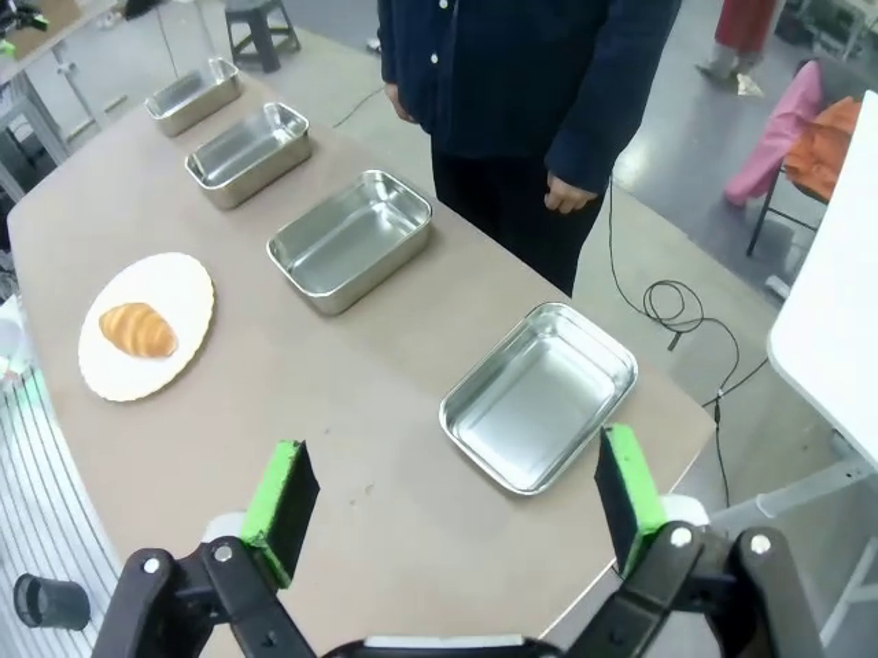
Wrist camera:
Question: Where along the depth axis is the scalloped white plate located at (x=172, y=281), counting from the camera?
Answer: 608 millimeters.

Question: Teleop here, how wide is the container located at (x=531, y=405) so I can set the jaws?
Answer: 182 millimeters.

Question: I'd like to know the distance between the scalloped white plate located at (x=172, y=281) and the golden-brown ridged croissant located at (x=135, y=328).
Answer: 98 millimeters.

